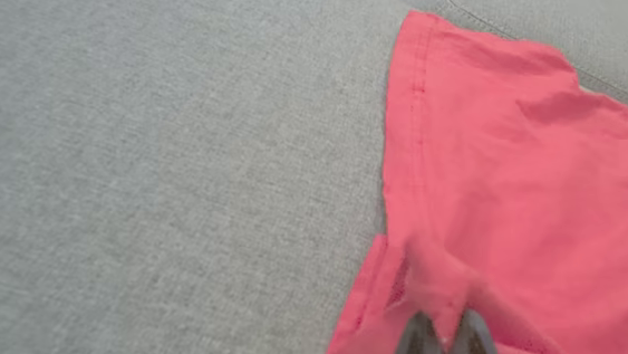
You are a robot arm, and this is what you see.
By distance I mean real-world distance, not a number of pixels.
line length pixel 406,175 to pixel 564,25 ... 45cm
pixel 290,213 range from camera ... 19cm
shallower of pixel 488,76 and pixel 551,182 ... pixel 551,182
pixel 406,175 depth ... 21cm
real distance pixel 85,98 to pixel 488,76 ... 19cm
